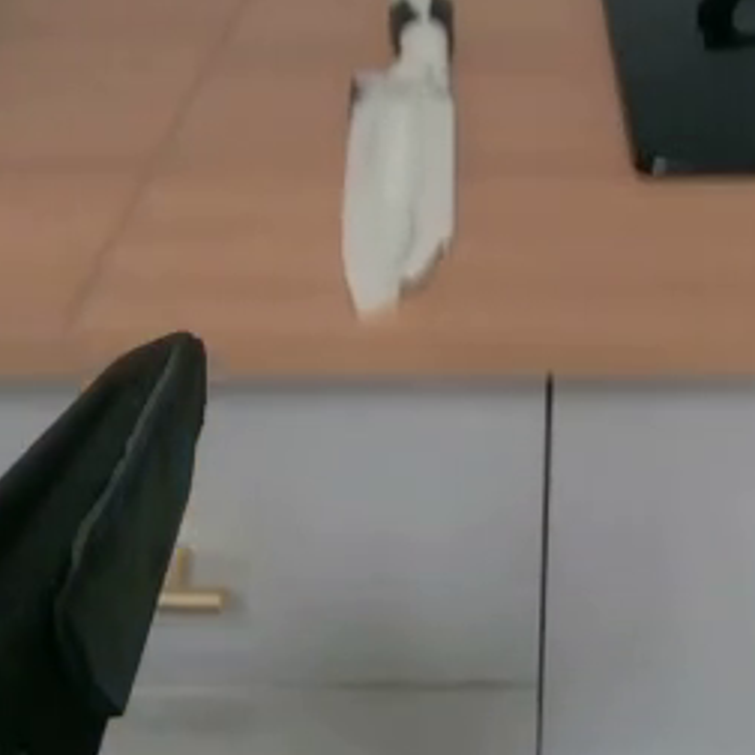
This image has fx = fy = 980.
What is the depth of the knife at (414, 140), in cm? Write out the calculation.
Actual size ≈ 4.4 cm
Opposite edges: (348, 137), (456, 142)
Apparent size = sqrt((456 - 348)^2 + (142 - 137)^2) = 108 px
Depth = focal length * actual size / apparent size = 980 * 4.4 / 108 = 39.9 cm
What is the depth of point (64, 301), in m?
0.33
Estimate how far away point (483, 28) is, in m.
0.49
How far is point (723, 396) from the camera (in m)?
0.36
